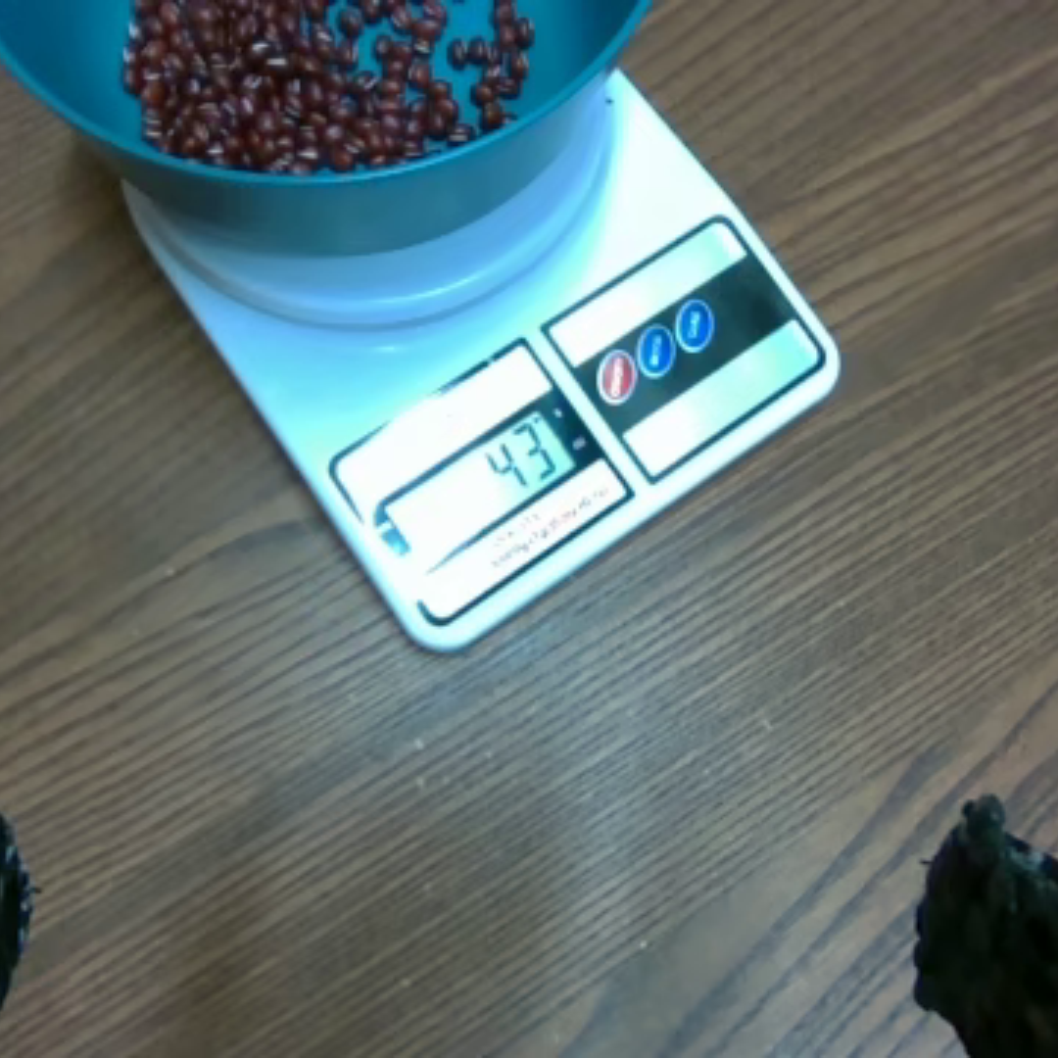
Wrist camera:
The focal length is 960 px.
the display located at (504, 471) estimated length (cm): 5.3
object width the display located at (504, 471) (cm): 2.0
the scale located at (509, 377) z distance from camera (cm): 27.0
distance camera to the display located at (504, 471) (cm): 26.6
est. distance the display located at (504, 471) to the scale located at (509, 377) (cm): 2.7
